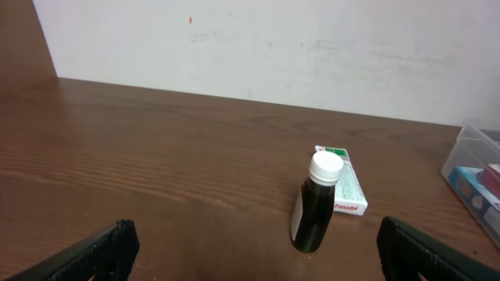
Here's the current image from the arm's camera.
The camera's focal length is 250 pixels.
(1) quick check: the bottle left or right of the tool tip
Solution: right
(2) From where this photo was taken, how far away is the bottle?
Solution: 24.7 cm
